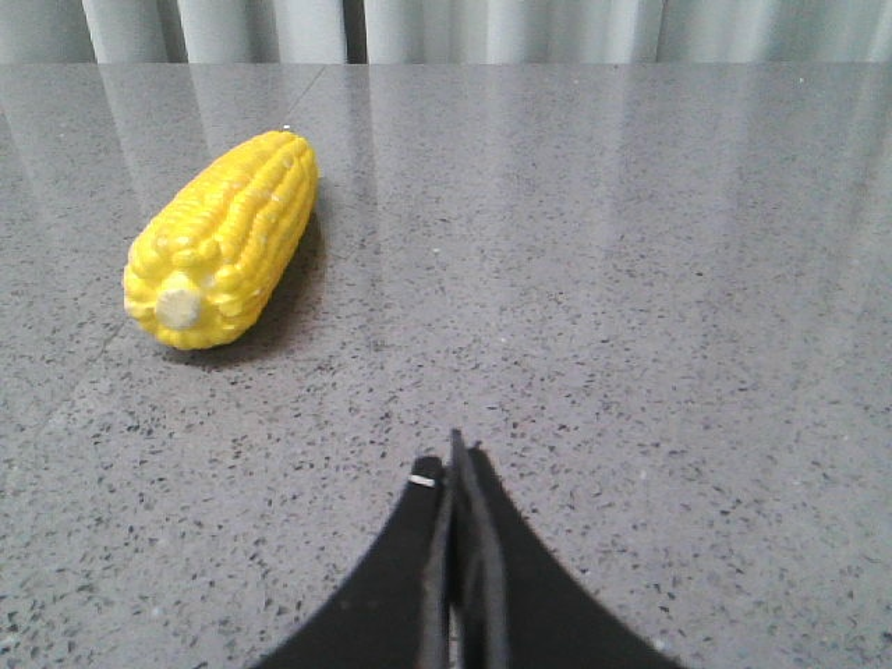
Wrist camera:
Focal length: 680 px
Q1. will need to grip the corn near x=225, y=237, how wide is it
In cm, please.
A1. 5.2

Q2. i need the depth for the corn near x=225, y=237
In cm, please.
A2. 23.4

